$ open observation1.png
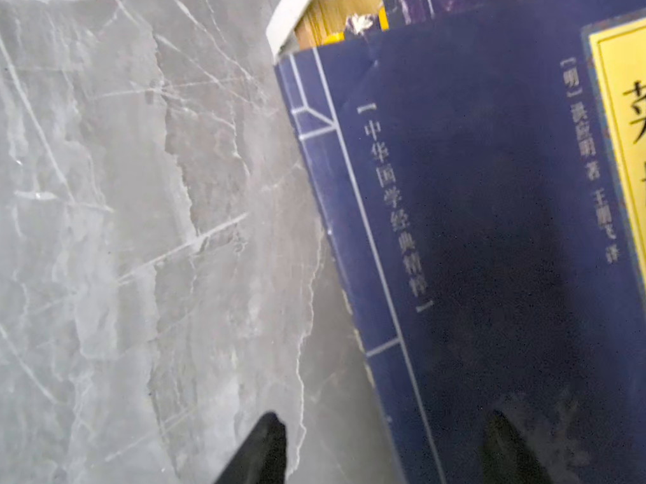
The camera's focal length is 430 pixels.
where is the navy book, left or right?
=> right
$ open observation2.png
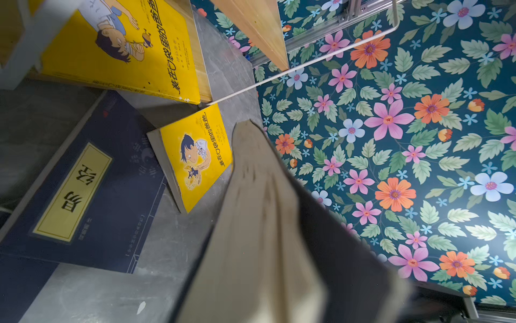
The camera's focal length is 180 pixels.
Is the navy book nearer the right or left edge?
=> left
